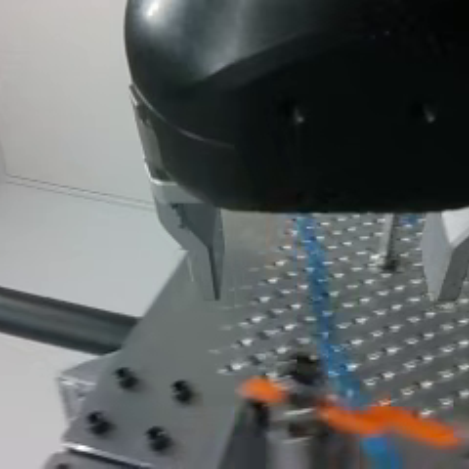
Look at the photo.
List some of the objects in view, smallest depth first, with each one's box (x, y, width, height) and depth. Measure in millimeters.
blue rope: [295, 215, 106, 254], 326 mm
metal post: [375, 215, 26, 57], 405 mm

